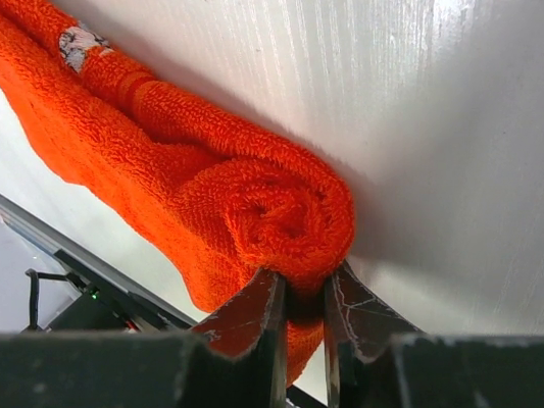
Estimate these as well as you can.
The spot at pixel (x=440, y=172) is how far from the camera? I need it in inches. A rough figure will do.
4
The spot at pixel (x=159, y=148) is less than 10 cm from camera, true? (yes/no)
No.
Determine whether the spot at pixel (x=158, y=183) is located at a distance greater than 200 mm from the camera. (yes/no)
No.
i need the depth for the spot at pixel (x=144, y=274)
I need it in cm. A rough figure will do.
37
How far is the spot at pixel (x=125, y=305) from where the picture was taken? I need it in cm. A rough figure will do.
47
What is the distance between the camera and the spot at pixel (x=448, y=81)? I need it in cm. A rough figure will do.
9
